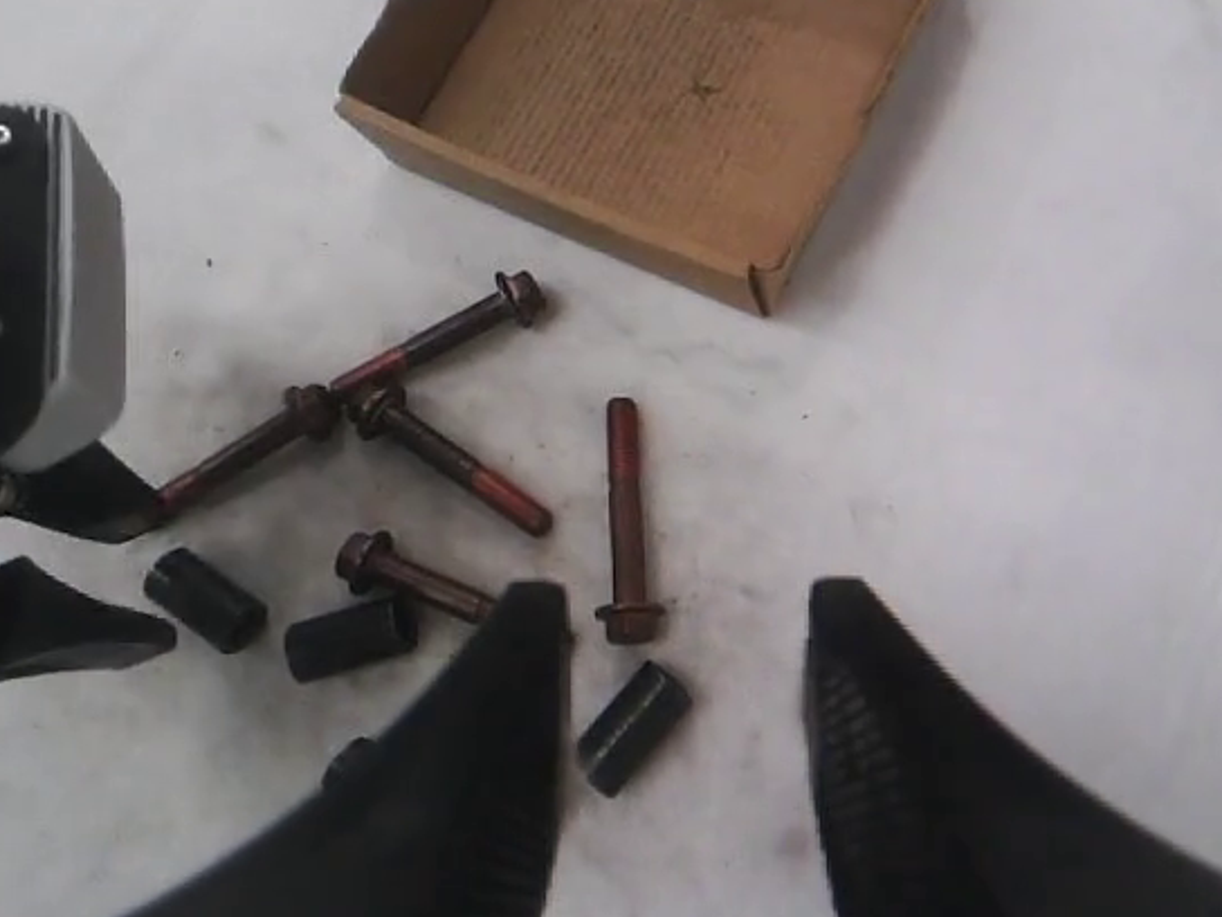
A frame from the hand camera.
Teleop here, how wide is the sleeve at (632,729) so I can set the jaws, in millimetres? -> 17 millimetres
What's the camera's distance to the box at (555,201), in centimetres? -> 33.3 centimetres
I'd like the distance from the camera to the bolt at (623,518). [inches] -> 12.9 inches
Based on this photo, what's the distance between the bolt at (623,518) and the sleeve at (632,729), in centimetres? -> 6.0 centimetres
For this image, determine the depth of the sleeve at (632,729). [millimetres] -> 305 millimetres
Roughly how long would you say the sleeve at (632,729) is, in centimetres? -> 3.6 centimetres
